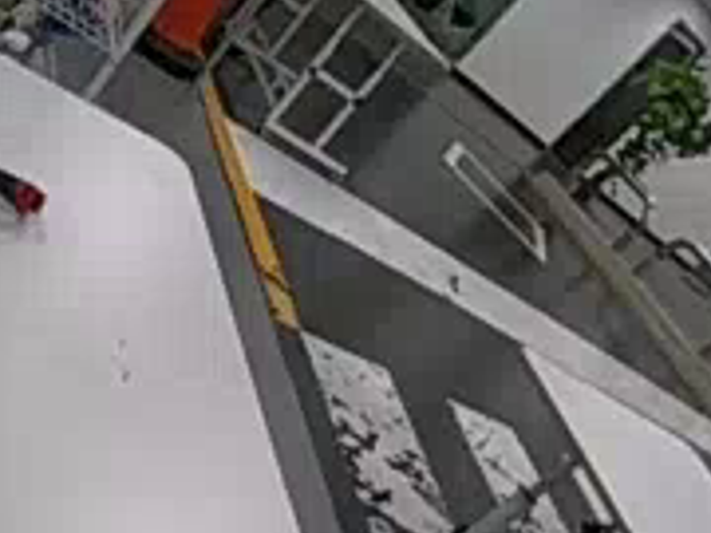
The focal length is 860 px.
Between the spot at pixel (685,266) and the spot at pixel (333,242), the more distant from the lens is the spot at pixel (685,266).
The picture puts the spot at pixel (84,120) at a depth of 0.91 meters.
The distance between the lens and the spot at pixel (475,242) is 5.14 meters.
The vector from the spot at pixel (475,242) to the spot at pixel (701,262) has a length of 3.24 meters.
